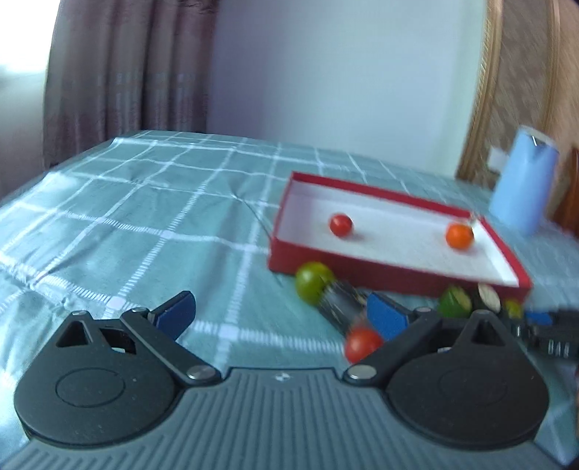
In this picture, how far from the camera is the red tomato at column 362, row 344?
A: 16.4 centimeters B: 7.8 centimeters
A: 16.4 centimeters
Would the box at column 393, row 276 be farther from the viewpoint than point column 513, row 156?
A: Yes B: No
B: No
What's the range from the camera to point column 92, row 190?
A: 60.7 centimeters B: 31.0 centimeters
B: 31.0 centimeters
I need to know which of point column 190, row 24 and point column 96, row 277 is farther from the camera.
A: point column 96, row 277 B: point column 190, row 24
B: point column 190, row 24
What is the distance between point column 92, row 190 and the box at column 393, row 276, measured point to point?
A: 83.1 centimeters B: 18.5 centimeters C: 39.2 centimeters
C: 39.2 centimeters
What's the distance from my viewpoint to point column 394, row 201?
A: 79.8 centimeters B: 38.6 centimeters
B: 38.6 centimeters
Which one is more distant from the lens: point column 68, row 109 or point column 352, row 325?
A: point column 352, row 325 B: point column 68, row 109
B: point column 68, row 109
